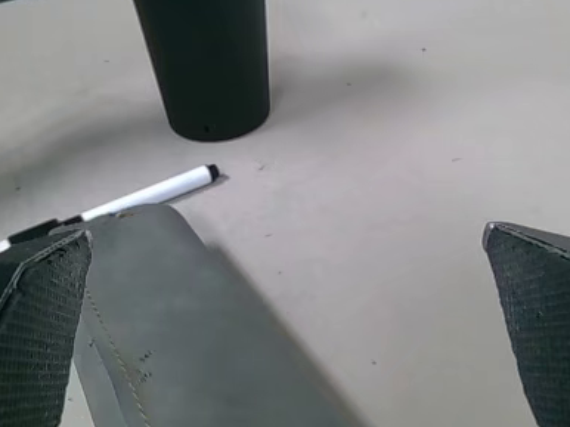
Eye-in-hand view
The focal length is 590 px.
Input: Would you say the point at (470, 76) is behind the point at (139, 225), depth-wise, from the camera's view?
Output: yes
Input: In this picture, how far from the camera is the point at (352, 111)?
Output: It's 13.9 in away.
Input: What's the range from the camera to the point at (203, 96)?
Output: I'd say 12.7 in.
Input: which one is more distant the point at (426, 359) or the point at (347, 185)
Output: The farther one is the point at (347, 185).
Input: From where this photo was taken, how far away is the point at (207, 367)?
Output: That's 6.7 in.
